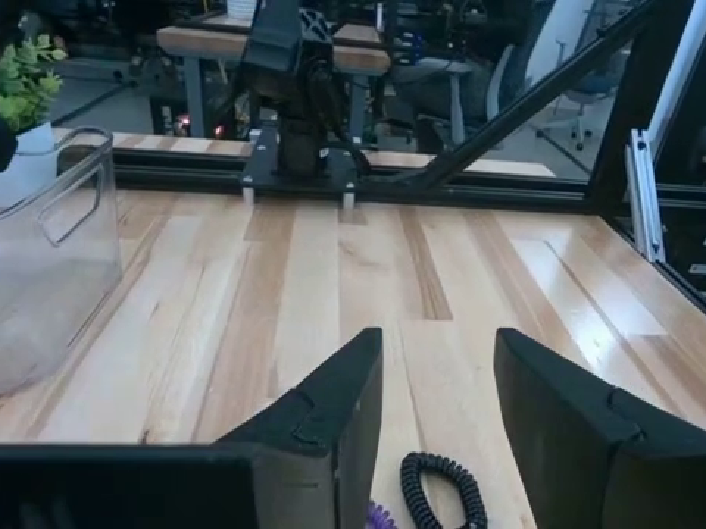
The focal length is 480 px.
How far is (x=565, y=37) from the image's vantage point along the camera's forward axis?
3384 mm

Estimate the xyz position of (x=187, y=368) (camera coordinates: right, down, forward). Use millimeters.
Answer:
(-100, 64, 302)

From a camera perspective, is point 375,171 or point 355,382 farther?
point 375,171

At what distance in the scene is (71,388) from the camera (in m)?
0.284

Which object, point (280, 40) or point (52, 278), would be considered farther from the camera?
point (280, 40)

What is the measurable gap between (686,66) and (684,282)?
2.629 meters

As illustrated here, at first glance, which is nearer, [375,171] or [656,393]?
[656,393]

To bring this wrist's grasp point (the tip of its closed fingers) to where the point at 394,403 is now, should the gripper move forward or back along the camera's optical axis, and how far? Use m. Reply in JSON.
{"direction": "forward", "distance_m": 0.177}

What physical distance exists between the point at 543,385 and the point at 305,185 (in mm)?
447

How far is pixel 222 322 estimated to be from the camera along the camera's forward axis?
34.2cm

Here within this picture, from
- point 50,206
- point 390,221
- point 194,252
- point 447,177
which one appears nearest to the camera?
point 50,206

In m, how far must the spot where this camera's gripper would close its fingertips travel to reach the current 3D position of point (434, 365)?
0.215

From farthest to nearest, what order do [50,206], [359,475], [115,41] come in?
[115,41]
[50,206]
[359,475]

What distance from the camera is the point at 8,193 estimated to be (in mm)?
457

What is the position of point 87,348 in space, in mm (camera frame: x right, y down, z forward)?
(-164, 53, 312)

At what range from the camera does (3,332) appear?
0.265 meters

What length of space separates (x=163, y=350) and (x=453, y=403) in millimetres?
186

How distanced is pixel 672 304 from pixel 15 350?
48.0cm

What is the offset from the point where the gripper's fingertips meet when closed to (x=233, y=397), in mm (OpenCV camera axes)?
(-90, 57, 175)

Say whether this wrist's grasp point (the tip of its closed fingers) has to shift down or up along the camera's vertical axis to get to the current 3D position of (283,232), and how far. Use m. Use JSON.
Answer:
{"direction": "up", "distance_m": 0.050}

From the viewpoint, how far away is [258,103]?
18.88 inches

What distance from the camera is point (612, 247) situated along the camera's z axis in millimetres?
484

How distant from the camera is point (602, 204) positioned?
54.5 cm

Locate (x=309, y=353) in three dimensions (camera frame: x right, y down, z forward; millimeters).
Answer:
(-28, 59, 319)

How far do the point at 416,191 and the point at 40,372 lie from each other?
383mm

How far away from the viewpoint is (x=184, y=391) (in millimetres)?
285

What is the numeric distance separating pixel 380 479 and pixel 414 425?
0.134 feet
